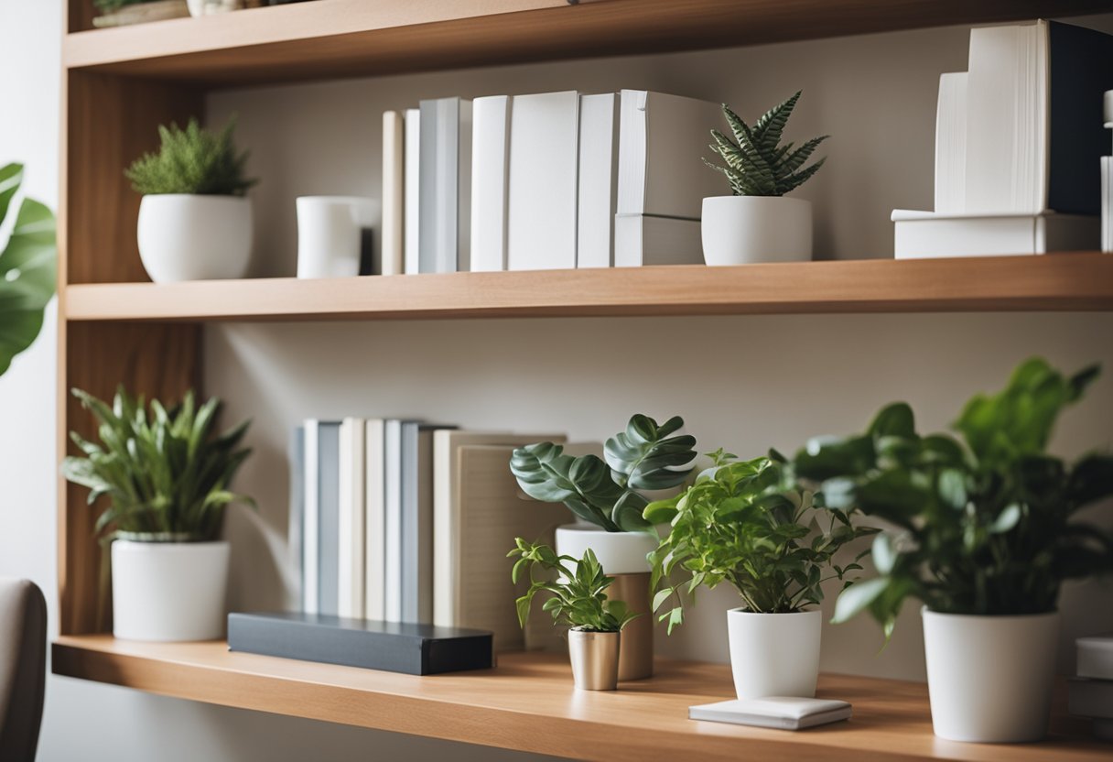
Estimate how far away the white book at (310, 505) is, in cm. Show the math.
Edges: (310, 419), (309, 613)
Real size ≈ 27.6 cm
Size in pixels = √((310 − 309)² + (613 − 419)²) = 194 px
Focal length ≈ 1370 px
Depth = focal length × real size / size in pixels = 1370 × 27.6 / 194 = 194.9 cm
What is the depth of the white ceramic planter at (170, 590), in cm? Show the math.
Edges: (112, 590), (226, 590)
Real size ≈ 16.5 cm
Size in pixels = 226 − 112 = 114 px
Depth = focal length × real size / size in pixels = 1370 × 16.5 / 114 = 198.3 cm
